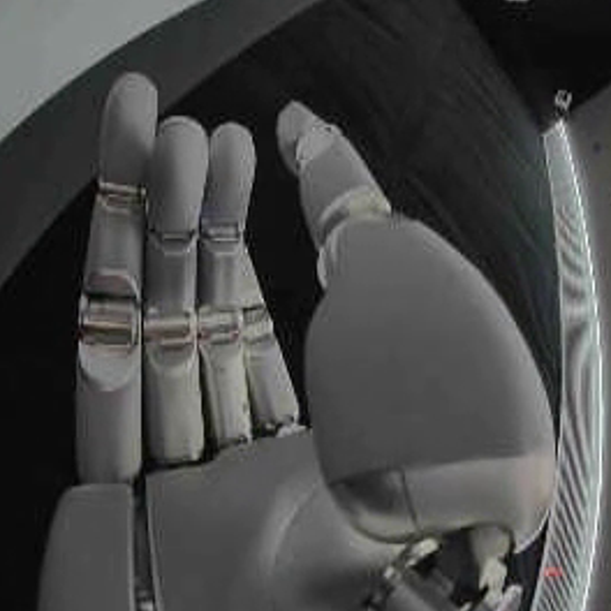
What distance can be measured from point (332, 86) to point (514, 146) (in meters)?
1.572

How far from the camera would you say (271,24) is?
0.414m

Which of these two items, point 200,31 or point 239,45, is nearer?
point 200,31

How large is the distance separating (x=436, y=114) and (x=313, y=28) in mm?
655

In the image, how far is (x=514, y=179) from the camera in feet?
5.185

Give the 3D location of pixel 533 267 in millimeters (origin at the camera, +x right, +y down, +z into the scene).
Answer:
(1242, -130, 1436)

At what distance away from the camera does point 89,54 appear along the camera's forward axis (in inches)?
5.81

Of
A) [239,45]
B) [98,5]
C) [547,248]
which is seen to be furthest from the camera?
[547,248]

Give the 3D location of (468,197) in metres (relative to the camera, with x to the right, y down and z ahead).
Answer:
(0.718, -0.361, 1.222)

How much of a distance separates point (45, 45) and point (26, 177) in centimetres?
10.5

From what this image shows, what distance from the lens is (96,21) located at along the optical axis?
0.437ft

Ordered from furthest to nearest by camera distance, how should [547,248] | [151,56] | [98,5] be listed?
1. [547,248]
2. [151,56]
3. [98,5]

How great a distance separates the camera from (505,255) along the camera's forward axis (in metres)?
1.282

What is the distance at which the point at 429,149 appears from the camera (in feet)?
3.790

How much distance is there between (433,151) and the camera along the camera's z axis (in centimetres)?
117.0

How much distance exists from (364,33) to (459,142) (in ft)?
2.013

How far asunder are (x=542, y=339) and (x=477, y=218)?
0.646 metres

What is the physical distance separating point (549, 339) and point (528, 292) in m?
0.276

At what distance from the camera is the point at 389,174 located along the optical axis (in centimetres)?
99.7

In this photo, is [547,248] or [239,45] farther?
[547,248]

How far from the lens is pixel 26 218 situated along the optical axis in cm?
20.2

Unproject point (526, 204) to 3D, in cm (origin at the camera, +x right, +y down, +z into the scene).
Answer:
(135.4, -45.1, 158.3)

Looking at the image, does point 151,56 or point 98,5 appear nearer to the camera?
point 98,5
